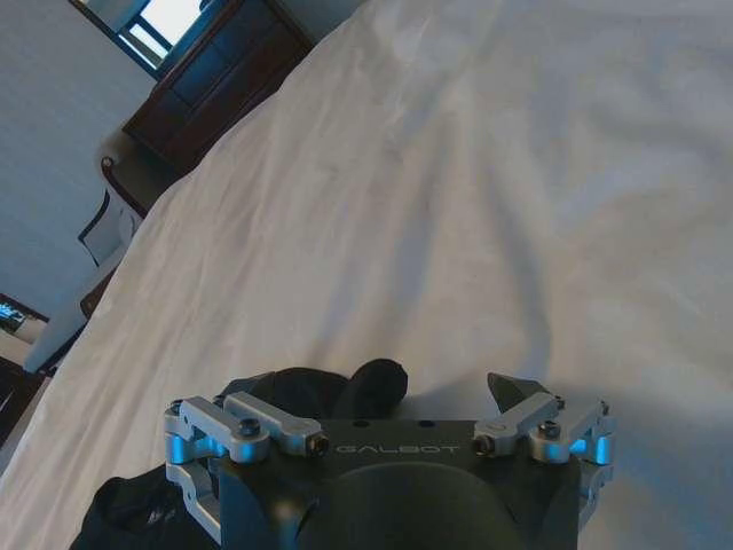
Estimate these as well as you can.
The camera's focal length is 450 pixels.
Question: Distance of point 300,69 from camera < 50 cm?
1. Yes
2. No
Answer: 2

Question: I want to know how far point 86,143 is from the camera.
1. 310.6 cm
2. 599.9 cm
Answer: 1

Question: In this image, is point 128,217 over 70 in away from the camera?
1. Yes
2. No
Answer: 1

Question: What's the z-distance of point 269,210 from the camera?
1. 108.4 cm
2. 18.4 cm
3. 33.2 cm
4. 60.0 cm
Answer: 4

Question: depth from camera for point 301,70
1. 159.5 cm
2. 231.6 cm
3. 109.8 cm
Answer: 3

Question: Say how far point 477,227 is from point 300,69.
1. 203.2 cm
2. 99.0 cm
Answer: 2

